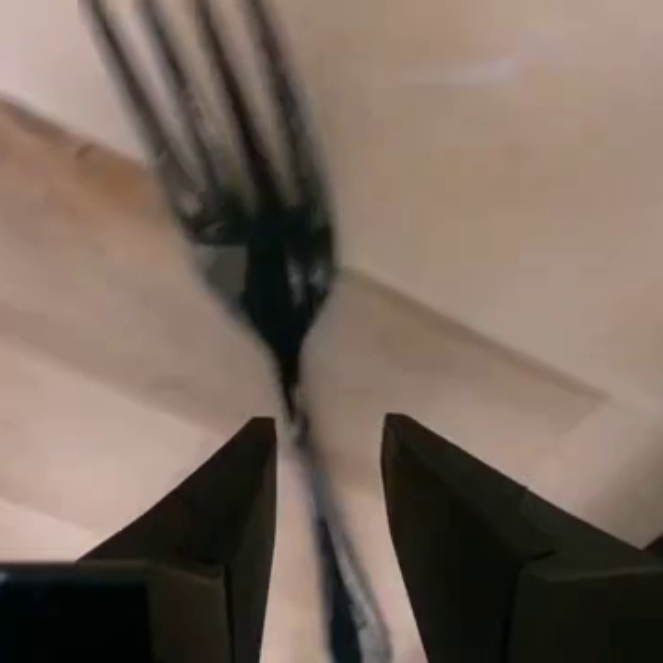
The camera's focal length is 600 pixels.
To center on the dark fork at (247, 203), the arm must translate left.
